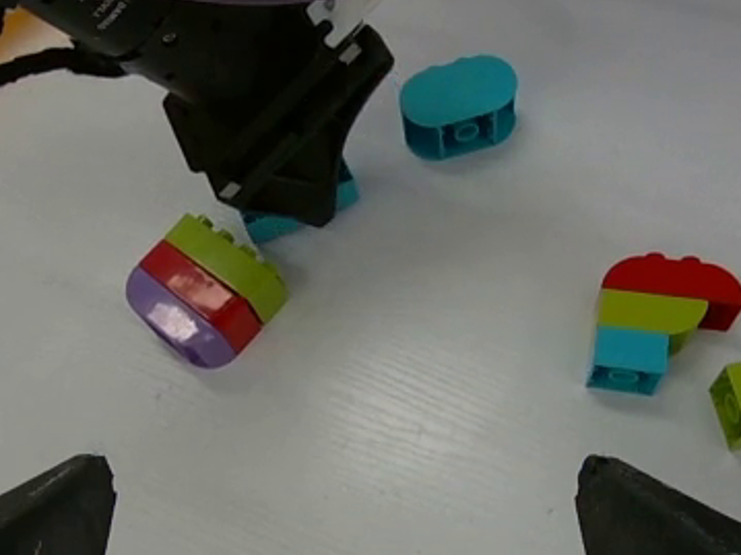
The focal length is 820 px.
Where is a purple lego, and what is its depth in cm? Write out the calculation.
Location: (166, 312)
Opposite edges: (127, 284), (225, 363)
Size in pixels = √((225 − 127)² + (363 − 284)²) = 126 px
Actual size ≈ 6.4 cm
Depth = focal length × actual size / size in pixels = 820 × 6.4 / 126 = 41.7 cm
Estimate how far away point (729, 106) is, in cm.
43.3
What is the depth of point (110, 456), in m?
0.416
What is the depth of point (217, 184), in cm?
36.1
